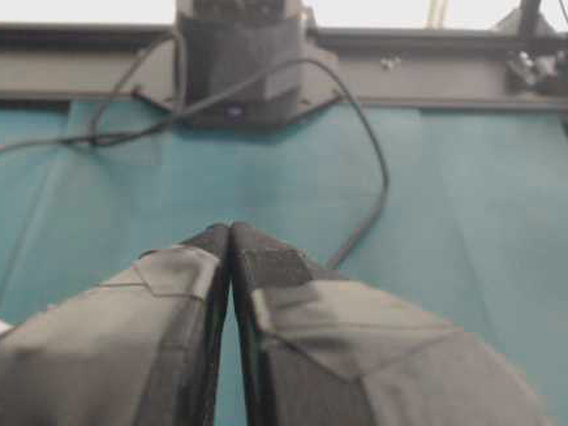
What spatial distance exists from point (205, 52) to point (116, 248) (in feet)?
0.77

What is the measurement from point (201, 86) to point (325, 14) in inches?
32.70

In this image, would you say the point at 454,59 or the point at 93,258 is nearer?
the point at 93,258

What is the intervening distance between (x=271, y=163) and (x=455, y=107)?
0.21m

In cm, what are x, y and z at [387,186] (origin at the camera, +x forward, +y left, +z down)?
(68.8, -8.5, -2.1)

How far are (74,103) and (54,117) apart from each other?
0.03 meters

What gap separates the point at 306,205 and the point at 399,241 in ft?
0.27

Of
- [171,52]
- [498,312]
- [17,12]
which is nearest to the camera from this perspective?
[498,312]

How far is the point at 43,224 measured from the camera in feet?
2.07

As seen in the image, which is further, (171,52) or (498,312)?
(171,52)

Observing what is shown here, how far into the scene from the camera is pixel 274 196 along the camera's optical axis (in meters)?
0.67

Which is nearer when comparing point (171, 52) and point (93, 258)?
point (93, 258)

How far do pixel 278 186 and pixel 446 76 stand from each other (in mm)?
298

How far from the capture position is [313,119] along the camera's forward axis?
0.79 meters

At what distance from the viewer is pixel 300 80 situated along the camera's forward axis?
0.82m

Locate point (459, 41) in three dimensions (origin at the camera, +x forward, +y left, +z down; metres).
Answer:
(0.959, -0.200, -0.197)

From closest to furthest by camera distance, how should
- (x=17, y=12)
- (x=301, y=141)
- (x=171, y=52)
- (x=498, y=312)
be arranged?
(x=498, y=312) < (x=301, y=141) < (x=171, y=52) < (x=17, y=12)

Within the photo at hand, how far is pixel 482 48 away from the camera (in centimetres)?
95.7

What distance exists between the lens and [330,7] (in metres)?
1.55

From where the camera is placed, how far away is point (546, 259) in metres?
0.62

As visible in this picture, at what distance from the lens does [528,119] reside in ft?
2.65

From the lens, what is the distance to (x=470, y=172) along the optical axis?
28.37 inches

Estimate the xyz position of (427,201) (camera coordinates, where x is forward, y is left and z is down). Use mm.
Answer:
(677, -116, -10)
